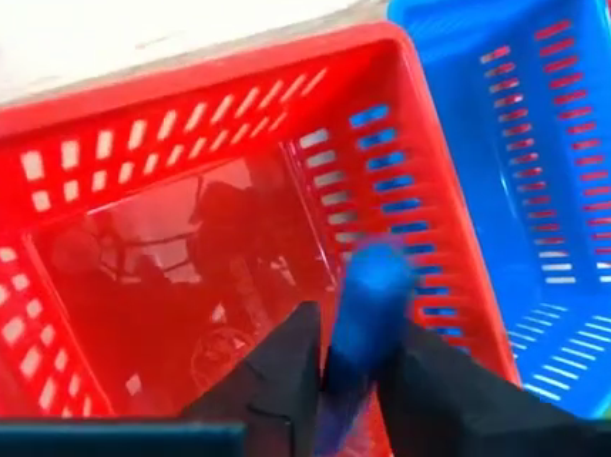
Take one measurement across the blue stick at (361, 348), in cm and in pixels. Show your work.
Actual span ≈ 1.1 cm
Opposite edges: (333, 342), (389, 355)
Span in the image = sqrt((389 - 333)^2 + (355 - 342)^2) = 57 px
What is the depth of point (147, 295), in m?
0.135
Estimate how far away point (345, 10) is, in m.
0.183
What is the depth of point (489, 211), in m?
0.220
